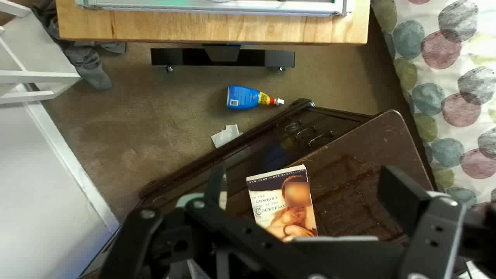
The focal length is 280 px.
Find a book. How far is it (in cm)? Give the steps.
Pixel: (278, 187)
Edge pixels: (253, 212), (311, 199)
Size in pixels = √((311 − 253)² + (212 − 199)²) = 59 px
Real size ≈ 13.2 cm
Depth = focal length × real size ÷ size in pixels = 280 × 13.2 ÷ 59 = 62.6 cm
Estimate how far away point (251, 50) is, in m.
1.212
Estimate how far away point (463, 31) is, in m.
1.020
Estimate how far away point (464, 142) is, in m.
1.176
